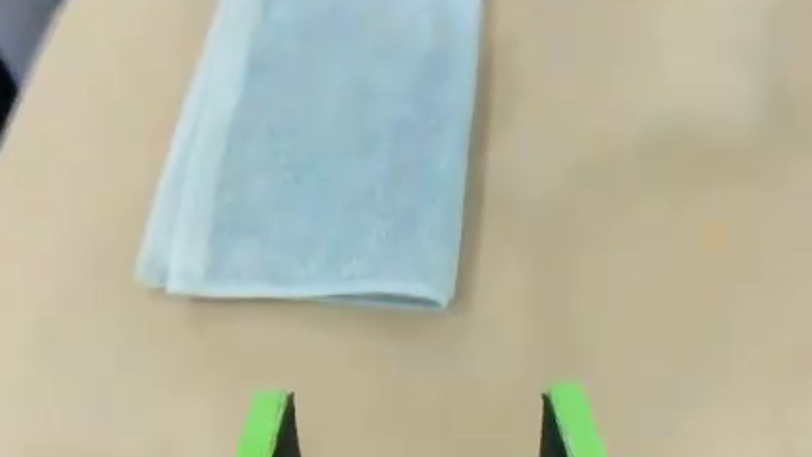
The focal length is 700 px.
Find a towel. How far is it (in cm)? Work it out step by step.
Location: (336, 87)
Edges: (196, 68), (475, 95)
Size in pixels = √((475 − 196)² + (95 − 68)²) = 280 px
True size ≈ 18.2 cm
Distance = focal length × true size ÷ size in pixels = 700 × 18.2 ÷ 280 = 45.5 cm
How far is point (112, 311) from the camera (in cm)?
37.1
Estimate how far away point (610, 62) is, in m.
0.436
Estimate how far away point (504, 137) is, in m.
0.413
